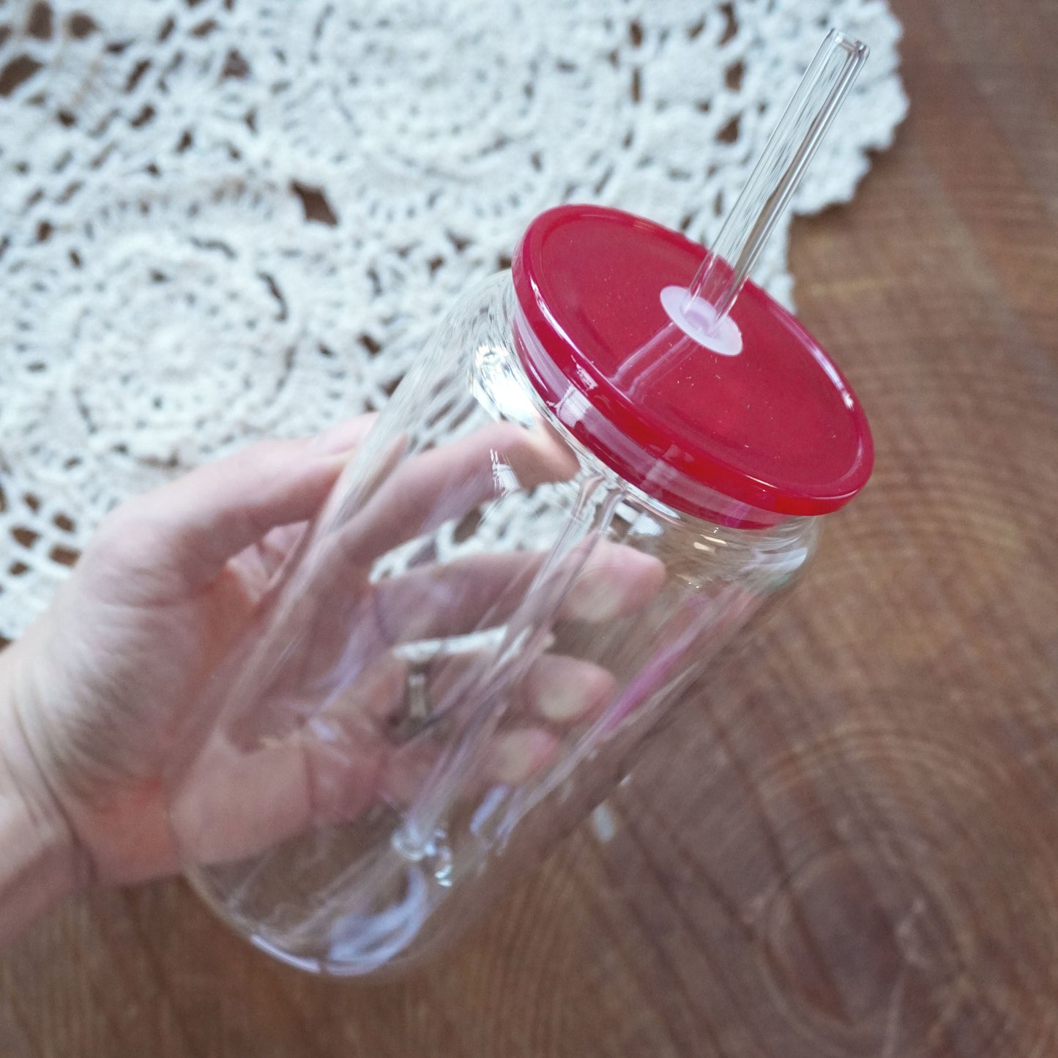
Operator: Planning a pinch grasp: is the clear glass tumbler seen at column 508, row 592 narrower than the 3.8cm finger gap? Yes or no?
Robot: No.
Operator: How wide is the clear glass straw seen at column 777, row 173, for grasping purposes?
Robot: 0.7cm.
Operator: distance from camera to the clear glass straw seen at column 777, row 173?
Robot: 24.3cm.
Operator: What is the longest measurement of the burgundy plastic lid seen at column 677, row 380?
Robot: 6.4cm.
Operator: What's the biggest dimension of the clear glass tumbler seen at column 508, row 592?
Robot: 15.1cm.
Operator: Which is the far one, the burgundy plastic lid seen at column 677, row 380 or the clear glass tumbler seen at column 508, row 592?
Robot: The clear glass tumbler.
